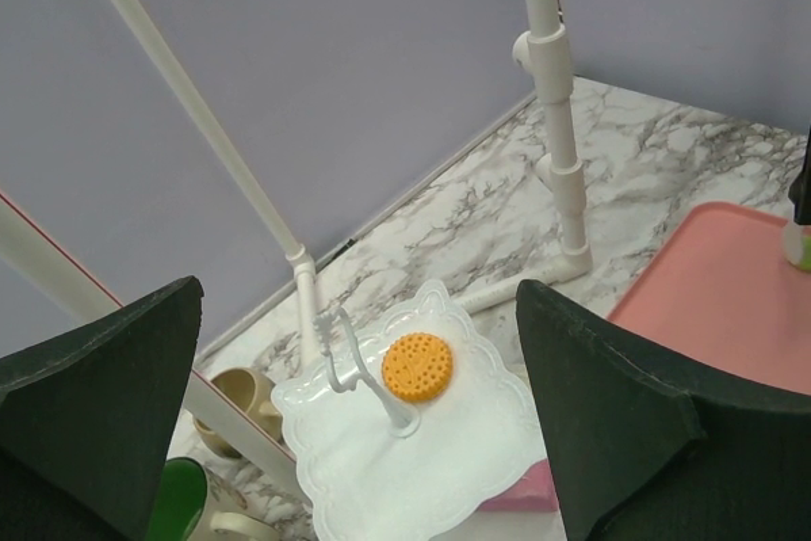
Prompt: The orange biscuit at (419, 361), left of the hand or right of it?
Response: Confirmed: right.

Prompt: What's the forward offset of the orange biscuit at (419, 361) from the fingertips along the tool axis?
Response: 7.3 centimetres ahead.

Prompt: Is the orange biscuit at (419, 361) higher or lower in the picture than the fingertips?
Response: The orange biscuit at (419, 361) is lower in the picture.

